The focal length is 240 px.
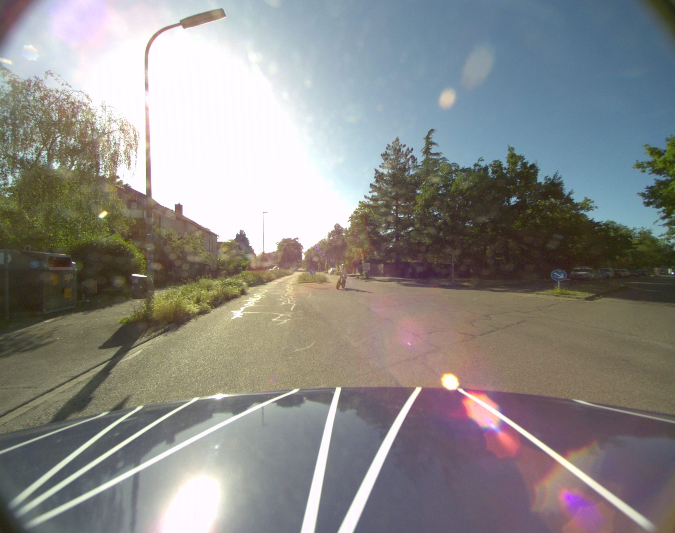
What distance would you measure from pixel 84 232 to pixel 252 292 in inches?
325

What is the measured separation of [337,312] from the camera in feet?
27.9

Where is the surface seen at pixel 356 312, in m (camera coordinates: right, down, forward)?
(0.64, 1.55, 8.37)

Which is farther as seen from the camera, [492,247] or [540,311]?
[492,247]

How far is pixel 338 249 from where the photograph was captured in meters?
46.8

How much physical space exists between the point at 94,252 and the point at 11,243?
212cm

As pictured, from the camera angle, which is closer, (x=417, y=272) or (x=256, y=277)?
(x=256, y=277)

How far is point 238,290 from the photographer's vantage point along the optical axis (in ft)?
43.6

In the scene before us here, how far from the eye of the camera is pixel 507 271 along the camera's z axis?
86.1 feet

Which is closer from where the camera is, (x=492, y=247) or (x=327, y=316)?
(x=327, y=316)

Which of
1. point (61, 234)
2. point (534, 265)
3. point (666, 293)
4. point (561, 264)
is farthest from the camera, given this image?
point (561, 264)

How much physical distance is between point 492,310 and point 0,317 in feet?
48.5

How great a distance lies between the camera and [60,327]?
19.7ft

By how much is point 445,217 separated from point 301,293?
14565 mm

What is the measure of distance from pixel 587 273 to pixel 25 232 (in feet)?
157

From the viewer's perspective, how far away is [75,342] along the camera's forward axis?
498 centimetres

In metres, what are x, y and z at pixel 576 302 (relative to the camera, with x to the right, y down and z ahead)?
(11.01, 1.54, 10.97)

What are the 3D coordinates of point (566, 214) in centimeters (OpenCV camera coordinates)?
(2974, -708, 3091)

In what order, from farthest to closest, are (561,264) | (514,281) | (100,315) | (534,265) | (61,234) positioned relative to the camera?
(561,264), (534,265), (514,281), (61,234), (100,315)

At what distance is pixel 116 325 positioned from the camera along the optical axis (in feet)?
20.6

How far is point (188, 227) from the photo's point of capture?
29544 mm

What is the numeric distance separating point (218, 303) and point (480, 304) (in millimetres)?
11264

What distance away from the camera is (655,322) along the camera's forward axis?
290 inches
